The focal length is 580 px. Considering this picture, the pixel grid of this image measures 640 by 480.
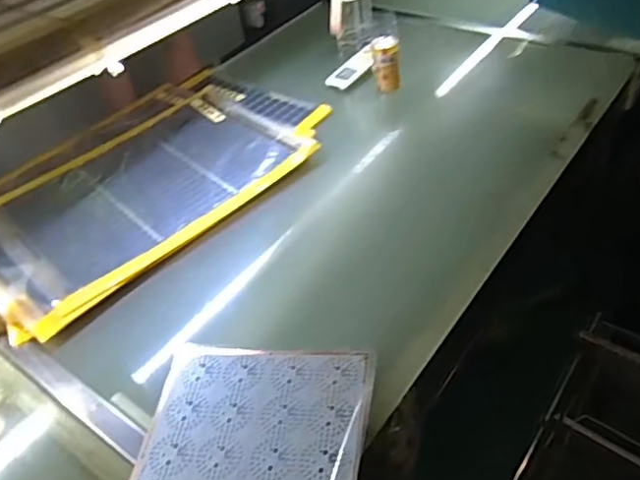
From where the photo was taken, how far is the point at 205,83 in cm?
129.9

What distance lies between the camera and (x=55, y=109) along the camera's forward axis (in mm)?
1952

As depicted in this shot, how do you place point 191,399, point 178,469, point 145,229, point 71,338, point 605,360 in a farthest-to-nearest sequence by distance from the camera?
point 605,360
point 145,229
point 71,338
point 191,399
point 178,469

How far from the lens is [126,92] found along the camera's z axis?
2.06m

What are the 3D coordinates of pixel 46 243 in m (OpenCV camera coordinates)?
(-0.433, 0.006, 0.930)

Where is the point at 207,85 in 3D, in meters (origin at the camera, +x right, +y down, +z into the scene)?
(-0.247, -0.343, 1.289)

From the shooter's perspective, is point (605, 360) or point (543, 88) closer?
point (605, 360)

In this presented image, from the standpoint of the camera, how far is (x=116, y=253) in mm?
887

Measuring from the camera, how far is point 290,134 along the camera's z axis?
3.478 feet

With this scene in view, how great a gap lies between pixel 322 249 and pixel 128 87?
1.19 m

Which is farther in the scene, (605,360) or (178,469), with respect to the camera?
(605,360)

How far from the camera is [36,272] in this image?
872mm

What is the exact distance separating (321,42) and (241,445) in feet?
3.25

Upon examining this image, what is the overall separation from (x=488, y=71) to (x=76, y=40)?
1.29 meters

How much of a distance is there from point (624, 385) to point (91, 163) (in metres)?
1.05

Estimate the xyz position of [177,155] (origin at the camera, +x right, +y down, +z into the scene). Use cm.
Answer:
(-26.2, -15.5, 107.2)

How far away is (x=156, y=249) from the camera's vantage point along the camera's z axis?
2.926 ft

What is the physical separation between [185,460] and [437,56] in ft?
4.58

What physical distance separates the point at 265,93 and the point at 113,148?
1.082 ft

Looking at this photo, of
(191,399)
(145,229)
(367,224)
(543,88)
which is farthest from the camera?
(543,88)

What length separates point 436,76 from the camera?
1.71 metres

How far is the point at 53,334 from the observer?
79.7 centimetres

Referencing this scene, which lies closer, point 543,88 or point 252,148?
point 252,148
